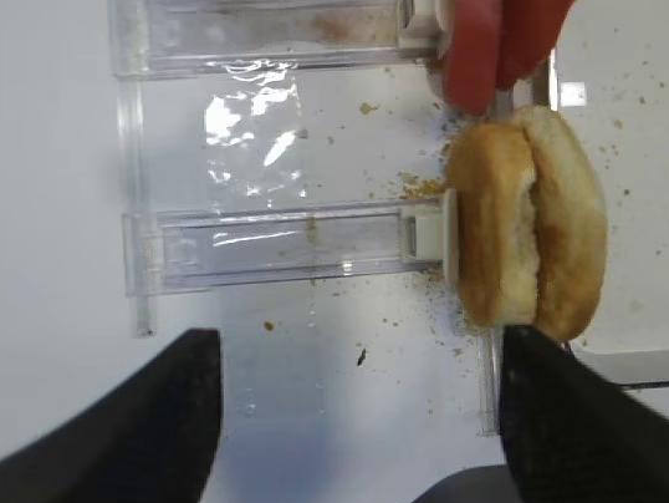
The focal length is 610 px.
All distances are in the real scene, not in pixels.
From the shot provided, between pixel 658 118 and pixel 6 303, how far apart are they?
32.5 cm

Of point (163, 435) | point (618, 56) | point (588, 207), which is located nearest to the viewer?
point (163, 435)

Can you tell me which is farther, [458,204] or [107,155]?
[107,155]

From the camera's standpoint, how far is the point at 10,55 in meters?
0.291

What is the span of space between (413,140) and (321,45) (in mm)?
63

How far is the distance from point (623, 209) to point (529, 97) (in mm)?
72

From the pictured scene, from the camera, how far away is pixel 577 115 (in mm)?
291

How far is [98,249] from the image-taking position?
0.970ft

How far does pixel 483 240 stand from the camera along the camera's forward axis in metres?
0.228

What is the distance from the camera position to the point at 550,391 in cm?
9.3

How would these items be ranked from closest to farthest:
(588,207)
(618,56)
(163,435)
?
(163,435), (588,207), (618,56)

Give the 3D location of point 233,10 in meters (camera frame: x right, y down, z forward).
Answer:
(-0.048, -0.115, 0.290)

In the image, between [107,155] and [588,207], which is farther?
[107,155]

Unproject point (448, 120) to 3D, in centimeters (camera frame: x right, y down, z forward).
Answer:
(5.6, -6.4, 29.4)

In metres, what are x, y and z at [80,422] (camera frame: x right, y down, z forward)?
(-0.034, 0.023, 0.085)

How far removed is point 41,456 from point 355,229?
22.8 cm

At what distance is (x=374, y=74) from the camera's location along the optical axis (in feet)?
0.960

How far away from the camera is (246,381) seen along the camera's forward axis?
0.300 m

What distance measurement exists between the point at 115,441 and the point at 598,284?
17.2cm

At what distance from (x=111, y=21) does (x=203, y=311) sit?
0.144m

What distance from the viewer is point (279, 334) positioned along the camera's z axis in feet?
0.981

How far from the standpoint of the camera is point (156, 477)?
0.291 ft
